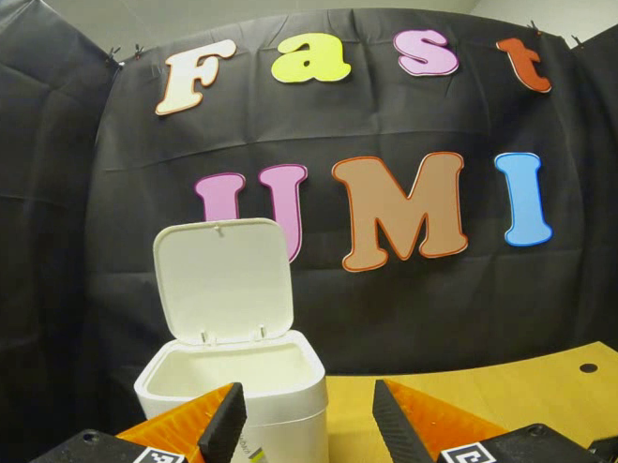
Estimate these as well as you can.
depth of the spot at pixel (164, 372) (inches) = 12.1
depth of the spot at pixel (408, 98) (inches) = 26.6
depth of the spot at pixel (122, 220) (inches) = 30.4
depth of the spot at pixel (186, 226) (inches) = 15.0
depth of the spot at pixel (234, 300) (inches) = 15.8
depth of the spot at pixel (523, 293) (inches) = 23.8
